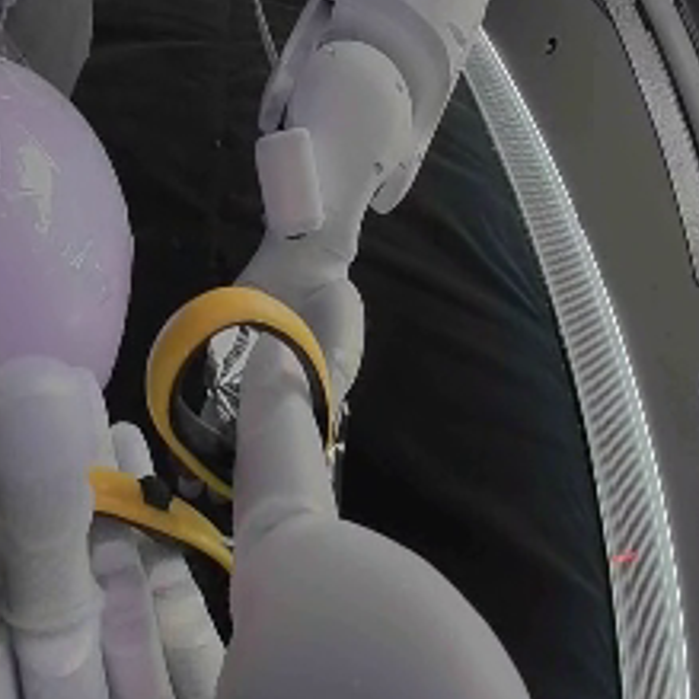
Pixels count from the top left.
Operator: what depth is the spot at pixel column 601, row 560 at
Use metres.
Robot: approx. 1.266 metres
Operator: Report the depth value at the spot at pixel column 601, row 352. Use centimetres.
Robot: approx. 147.0 centimetres
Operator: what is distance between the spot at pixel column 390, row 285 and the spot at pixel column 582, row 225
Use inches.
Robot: approx. 36.9 inches
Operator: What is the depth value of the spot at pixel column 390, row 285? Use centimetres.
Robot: approx. 120.9 centimetres
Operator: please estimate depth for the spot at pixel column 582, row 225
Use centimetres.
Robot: approx. 161.2 centimetres
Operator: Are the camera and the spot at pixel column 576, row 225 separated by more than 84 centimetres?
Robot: yes
